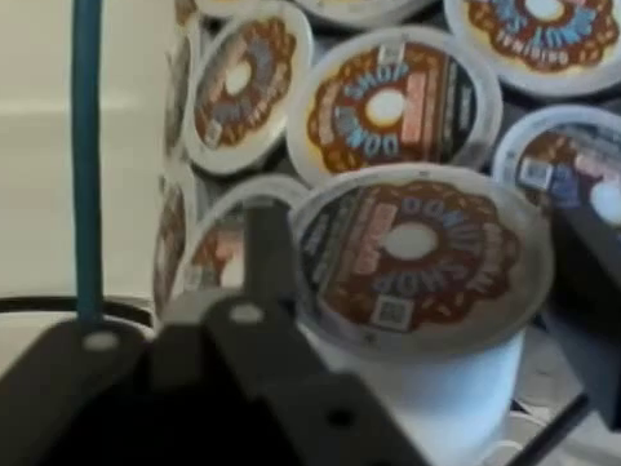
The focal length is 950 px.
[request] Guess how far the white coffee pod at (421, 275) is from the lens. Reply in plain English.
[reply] The white coffee pod at (421, 275) lies at roughly 18.5 centimetres from the camera.
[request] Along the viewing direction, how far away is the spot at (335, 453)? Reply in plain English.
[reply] From where the picture was taken, the spot at (335, 453) is about 9.3 centimetres away.
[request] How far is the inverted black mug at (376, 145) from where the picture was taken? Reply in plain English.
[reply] I don't see an inverted black mug.
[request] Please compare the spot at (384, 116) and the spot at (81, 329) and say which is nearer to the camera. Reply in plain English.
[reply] The nearer to the camera, of the spot at (384, 116) and the spot at (81, 329), is the spot at (81, 329).
